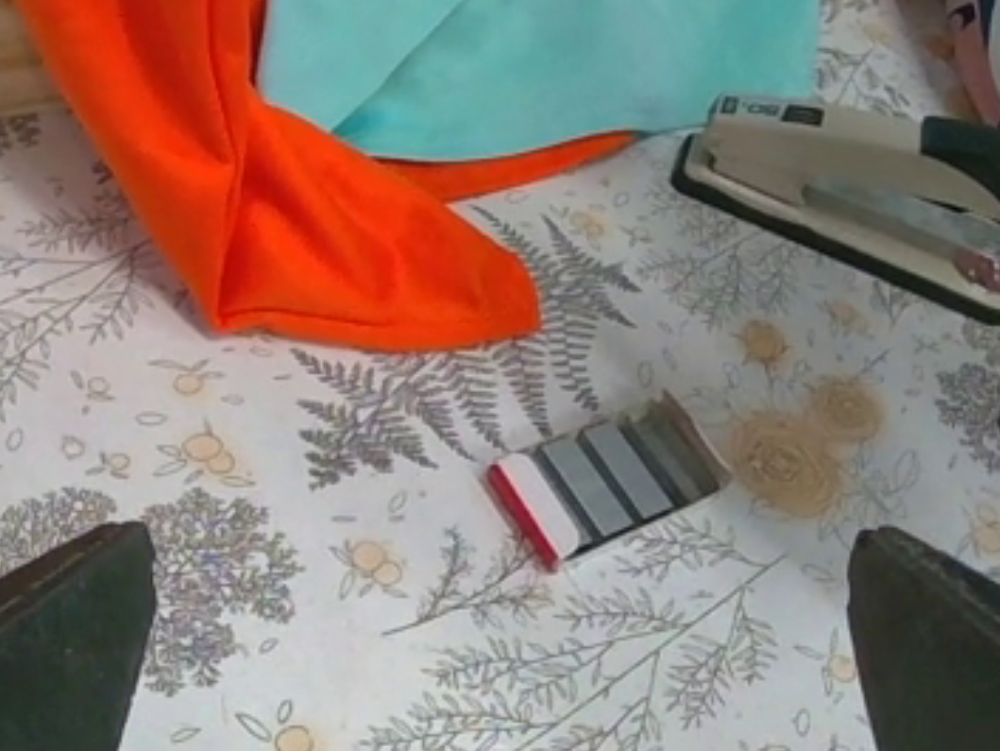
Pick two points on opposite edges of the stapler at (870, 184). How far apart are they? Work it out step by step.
Actual span ≈ 6.0 cm
Edge pixels: (840, 258), (899, 117)
Apparent span = √((899 - 840)² + (258 - 117)²) = 153 px
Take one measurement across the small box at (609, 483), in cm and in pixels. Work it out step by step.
Actual span ≈ 3.8 cm
Edge pixels: (586, 428), (630, 532)
Apparent span = √((630 - 586)² + (532 - 428)²) = 113 px
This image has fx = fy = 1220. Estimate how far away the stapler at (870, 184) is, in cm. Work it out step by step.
Distance from the camera = focal length · actual span / apparent span = 1220 · 6.0 / 153 = 47.8 cm
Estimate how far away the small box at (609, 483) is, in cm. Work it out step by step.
Distance from the camera = focal length · actual span / apparent span = 1220 · 3.8 / 113 = 41.0 cm
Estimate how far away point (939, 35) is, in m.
0.643
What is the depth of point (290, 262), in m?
0.389
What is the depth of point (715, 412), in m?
0.429
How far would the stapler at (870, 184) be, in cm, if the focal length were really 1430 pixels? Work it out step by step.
Distance from the camera = focal length · actual span / apparent span = 1430 · 6.0 / 153 = 56.1 cm
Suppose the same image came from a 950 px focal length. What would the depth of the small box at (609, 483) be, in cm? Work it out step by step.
Distance from the camera = focal length · actual span / apparent span = 950 · 3.8 / 113 = 31.9 cm
